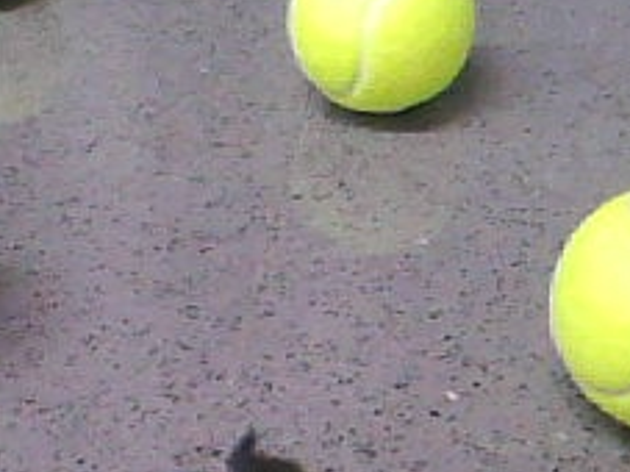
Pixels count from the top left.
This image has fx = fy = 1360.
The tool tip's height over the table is 17 cm.
